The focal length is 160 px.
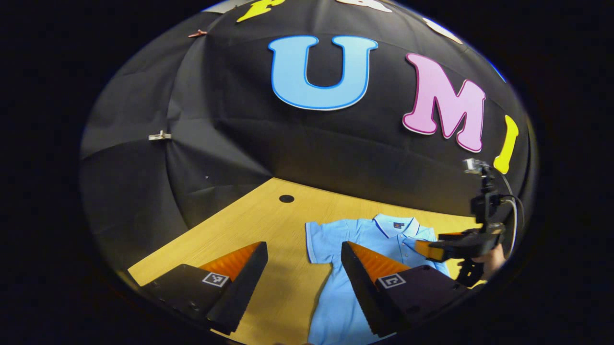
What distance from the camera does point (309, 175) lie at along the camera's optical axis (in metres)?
0.582

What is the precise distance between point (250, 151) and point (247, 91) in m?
0.276

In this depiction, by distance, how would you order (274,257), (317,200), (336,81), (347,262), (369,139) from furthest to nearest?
(317,200) > (369,139) > (336,81) > (274,257) > (347,262)

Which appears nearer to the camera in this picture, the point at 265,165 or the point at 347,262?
the point at 347,262

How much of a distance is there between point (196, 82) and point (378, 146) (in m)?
0.782

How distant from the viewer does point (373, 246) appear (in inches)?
13.10

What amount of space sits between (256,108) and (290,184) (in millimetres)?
362

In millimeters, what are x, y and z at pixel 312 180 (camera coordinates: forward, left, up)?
(594, -27, -23)

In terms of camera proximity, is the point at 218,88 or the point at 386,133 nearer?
the point at 386,133

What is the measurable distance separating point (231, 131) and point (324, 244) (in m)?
0.563

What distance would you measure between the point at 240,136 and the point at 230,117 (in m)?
0.099

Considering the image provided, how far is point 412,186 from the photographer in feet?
1.470

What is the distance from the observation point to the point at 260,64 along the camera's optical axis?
368 millimetres

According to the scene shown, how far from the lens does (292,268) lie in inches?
10.26

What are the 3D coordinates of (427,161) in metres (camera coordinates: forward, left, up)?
(0.376, -0.390, 0.051)

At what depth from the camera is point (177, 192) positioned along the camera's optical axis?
48.7cm

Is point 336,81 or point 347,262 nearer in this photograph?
point 347,262

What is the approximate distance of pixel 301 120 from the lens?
17.83 inches

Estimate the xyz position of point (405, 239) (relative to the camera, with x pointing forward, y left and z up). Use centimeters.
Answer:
(33.3, -28.2, -20.7)

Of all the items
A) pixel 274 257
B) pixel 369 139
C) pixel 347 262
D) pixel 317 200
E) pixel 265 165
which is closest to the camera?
pixel 347 262

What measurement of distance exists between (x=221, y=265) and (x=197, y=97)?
697 millimetres

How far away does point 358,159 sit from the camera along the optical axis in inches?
18.51

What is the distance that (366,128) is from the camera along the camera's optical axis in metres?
0.400
